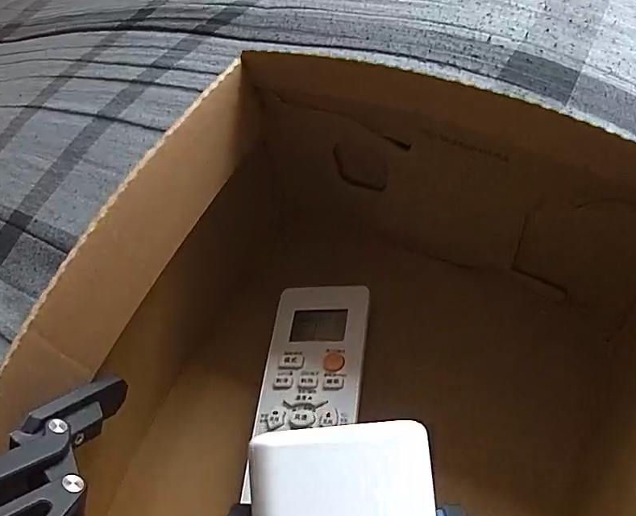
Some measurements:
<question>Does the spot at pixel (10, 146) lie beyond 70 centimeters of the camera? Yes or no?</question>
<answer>no</answer>
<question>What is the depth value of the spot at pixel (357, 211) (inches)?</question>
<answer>10.6 inches, roughly.</answer>
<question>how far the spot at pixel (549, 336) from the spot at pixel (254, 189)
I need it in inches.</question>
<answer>Estimated: 6.6 inches.</answer>
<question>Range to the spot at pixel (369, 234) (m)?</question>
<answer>Depth: 0.277 meters.</answer>
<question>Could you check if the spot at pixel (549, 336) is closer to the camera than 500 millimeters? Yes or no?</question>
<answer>yes</answer>
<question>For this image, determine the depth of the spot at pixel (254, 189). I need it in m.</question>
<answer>0.258 meters or so.</answer>
